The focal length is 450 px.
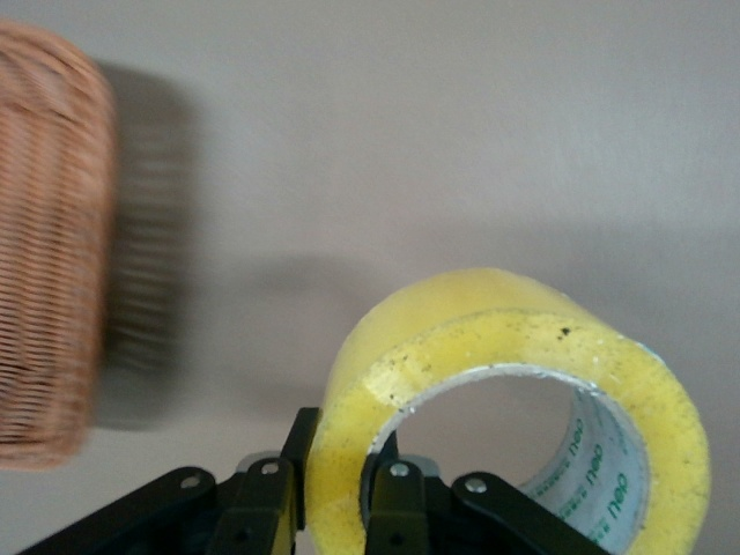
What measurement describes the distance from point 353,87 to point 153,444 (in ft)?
0.950

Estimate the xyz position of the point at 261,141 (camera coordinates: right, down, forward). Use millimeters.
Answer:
(-72, -91, 289)

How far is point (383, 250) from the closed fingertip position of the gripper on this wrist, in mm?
165

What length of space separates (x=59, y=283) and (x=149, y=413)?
10.9 centimetres

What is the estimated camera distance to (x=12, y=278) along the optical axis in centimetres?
29.8

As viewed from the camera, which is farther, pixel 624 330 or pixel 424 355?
pixel 624 330

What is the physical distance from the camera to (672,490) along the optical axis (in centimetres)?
12.0

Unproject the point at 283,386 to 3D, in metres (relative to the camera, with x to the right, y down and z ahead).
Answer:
(-0.065, 0.075, 0.323)

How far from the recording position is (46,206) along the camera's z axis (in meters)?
0.288

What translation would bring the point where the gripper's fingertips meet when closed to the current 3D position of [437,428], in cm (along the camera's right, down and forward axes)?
(5.8, 4.6, 16.8)

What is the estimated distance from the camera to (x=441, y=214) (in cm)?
30.2

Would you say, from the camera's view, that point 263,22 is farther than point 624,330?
No

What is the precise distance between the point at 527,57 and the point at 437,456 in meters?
0.284

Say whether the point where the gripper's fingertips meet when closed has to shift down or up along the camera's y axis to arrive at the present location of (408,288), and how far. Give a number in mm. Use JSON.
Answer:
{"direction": "up", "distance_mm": 60}

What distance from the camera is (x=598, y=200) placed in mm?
302

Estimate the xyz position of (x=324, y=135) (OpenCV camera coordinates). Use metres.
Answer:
(-0.032, -0.095, 0.290)

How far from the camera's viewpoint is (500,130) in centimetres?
29.2

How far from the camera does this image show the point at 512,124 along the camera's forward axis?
291 mm

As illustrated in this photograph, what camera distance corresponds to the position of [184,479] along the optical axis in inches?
4.30

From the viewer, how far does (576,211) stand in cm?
30.3

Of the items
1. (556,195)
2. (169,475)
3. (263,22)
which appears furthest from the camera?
(556,195)

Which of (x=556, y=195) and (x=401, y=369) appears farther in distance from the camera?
(x=556, y=195)

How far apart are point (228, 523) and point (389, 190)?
0.239 meters

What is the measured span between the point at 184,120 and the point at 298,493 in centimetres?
24.8

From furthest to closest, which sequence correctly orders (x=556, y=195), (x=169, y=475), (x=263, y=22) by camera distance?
(x=556, y=195) > (x=263, y=22) > (x=169, y=475)

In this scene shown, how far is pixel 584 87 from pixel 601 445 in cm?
23.7

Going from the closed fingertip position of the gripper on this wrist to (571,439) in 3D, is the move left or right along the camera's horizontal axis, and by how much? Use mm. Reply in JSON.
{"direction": "right", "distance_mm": 85}
